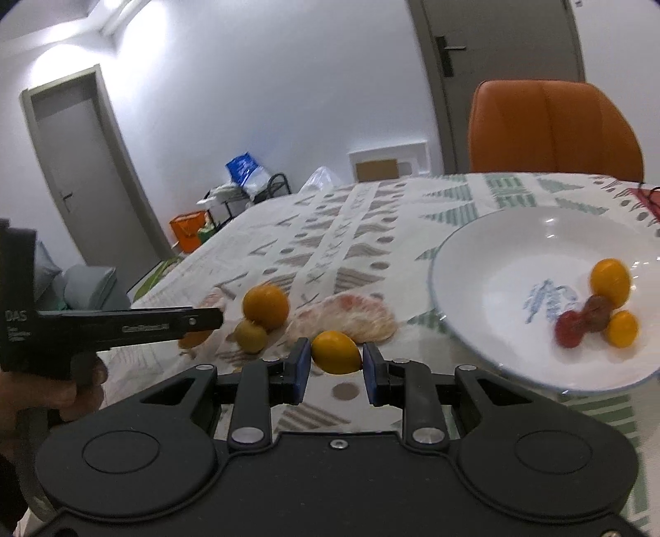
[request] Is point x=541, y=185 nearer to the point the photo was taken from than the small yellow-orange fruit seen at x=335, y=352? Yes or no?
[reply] No
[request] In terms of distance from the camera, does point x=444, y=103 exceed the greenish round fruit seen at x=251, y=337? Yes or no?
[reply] Yes
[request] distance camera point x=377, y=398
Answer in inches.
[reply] About 3.7 in
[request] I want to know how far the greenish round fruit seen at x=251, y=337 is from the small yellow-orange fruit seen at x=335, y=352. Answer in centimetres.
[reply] About 13.4 cm
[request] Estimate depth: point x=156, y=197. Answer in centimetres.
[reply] About 239.5 cm
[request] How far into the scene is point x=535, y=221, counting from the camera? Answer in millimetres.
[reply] About 242 mm
